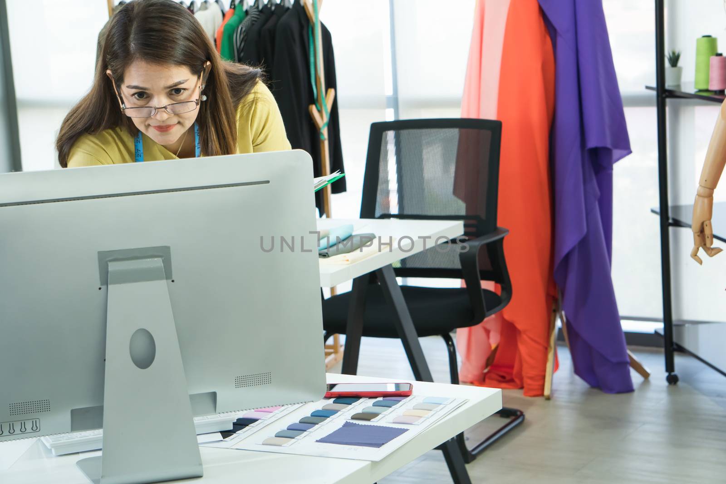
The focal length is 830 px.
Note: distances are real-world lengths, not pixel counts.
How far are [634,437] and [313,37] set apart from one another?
2046 millimetres

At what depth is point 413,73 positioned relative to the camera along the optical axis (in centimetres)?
414

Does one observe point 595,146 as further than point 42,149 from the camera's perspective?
No

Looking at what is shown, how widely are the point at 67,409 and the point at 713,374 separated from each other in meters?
2.94

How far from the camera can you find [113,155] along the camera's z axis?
1910 millimetres

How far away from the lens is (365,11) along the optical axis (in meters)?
4.12

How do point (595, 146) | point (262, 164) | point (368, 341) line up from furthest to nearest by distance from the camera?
point (368, 341), point (595, 146), point (262, 164)

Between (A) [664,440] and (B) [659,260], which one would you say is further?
(B) [659,260]

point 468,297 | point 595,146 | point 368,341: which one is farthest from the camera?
point 368,341

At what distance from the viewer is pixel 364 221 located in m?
2.70

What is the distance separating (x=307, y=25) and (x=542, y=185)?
48.2 inches

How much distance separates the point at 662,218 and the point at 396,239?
1.43 metres

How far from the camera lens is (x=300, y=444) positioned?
1.24m

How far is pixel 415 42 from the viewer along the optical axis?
13.5 feet

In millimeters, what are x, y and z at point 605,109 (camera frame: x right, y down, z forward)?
(929, -508, 3172)

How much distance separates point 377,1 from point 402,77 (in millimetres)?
392

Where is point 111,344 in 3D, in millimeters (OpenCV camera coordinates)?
(-343, 140, 1130)

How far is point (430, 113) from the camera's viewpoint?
4.15m

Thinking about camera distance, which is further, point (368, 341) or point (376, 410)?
point (368, 341)

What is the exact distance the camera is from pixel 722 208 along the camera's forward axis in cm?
324

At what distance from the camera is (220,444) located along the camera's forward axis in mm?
1283

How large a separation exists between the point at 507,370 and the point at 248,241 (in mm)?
2461

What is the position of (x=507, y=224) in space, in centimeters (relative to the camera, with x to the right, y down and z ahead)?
(56, -7, 323)
